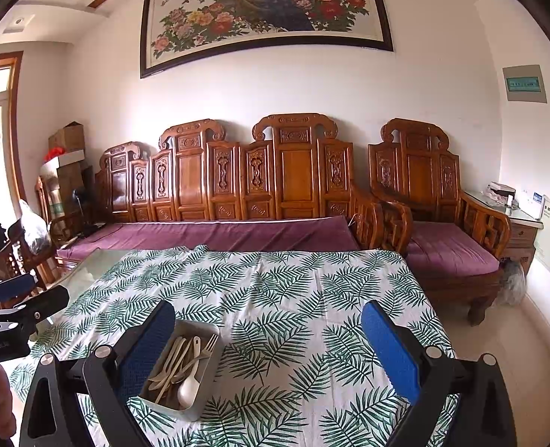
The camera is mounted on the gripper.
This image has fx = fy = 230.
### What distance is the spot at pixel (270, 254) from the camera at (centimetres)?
79.9 centimetres

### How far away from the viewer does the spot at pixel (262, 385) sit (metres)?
0.343 metres

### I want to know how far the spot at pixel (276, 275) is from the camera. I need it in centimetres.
67.6 centimetres

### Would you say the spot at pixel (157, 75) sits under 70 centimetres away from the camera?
no

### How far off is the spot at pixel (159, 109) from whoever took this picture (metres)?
1.391 metres

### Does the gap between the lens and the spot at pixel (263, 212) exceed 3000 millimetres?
no

